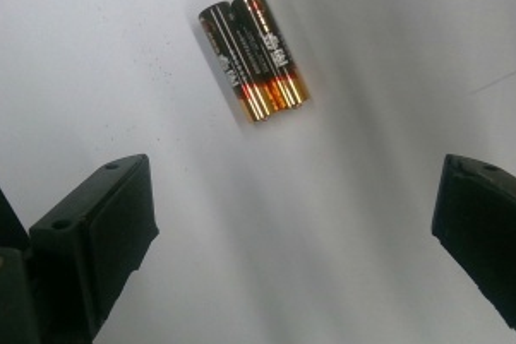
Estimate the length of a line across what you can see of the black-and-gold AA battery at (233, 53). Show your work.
True span ≈ 4.8 cm
Endpoints: (212, 8), (263, 118)
Apparent span = √((263 − 212)² + (118 − 8)²) = 121 px
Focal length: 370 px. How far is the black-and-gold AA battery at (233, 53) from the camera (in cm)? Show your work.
Depth = focal length × true span ÷ apparent span = 370 × 4.8 ÷ 121 = 14.7 cm
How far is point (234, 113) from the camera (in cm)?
16.4
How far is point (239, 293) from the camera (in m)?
0.175
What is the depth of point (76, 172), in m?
0.160
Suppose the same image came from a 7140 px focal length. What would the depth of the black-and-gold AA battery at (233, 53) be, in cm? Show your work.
Depth = focal length × true span ÷ apparent span = 7140 × 4.8 ÷ 121 = 283.2 cm
